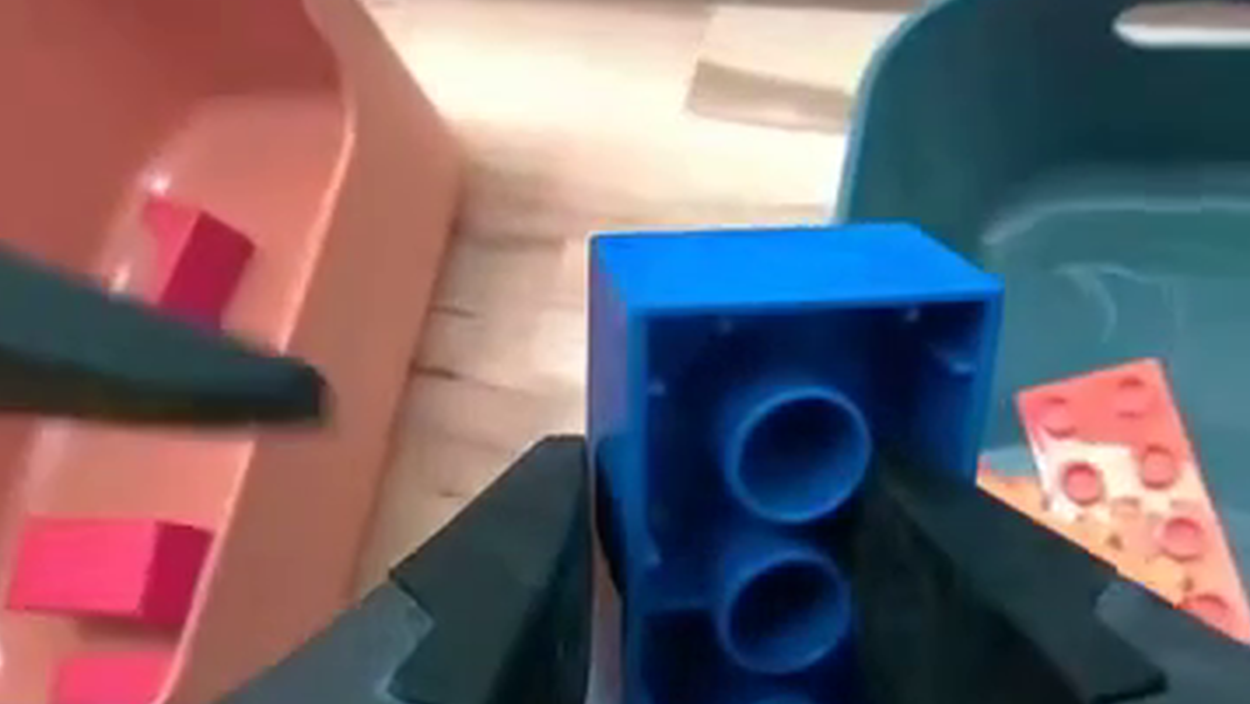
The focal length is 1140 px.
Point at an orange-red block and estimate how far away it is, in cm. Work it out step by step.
Location: (113, 569)
Opposite edges: (103, 617), (115, 520)
Span in pixels = sqrt((115 - 103)^2 + (617 - 520)^2) = 98 px
Actual span ≈ 2.9 cm
Depth = focal length * actual span / span in pixels = 1140 * 2.9 / 98 = 33.7 cm
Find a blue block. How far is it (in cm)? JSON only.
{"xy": [789, 341], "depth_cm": 9.4}
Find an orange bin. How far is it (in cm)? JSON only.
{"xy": [106, 106], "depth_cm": 42.1}
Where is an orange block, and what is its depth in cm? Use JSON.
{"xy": [1125, 499], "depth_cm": 24.6}
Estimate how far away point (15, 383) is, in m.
0.111
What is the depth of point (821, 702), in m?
0.103
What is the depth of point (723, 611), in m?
0.094
